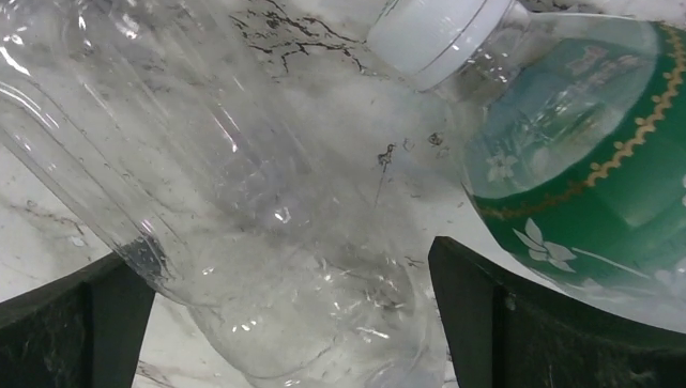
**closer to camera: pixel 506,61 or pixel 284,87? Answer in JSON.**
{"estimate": "pixel 506,61"}

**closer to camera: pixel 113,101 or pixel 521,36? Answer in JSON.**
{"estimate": "pixel 521,36"}

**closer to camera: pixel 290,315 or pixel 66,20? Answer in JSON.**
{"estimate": "pixel 66,20"}

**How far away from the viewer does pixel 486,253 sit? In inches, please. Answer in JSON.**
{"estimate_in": 7.1}

